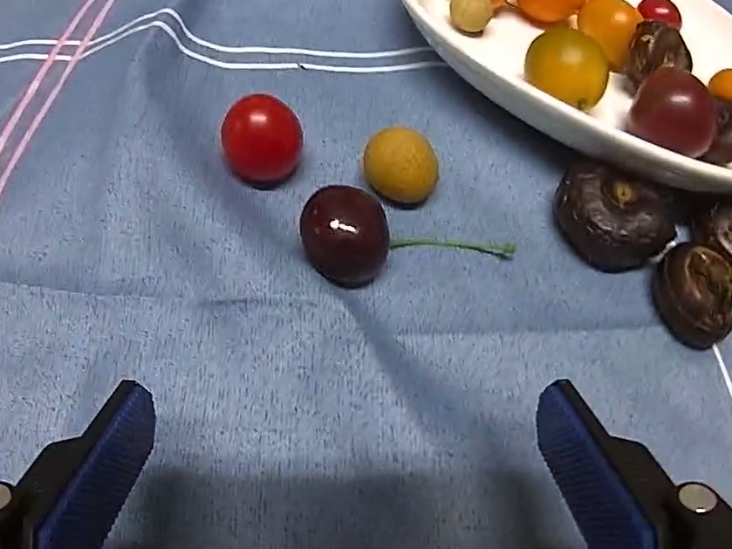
Tell me the width of the dark cherry at (342,222) in the real world. Tell me briefly. 2.6cm or so.
What distance separates the white plate from the camera? Answer in a sentence. The camera is 28.1cm from the white plate.
Quick check: how far is the white plate at (706,41) from the yellow fruit at (400,162)? Tell me briefly. About 27.0cm, straight-line.
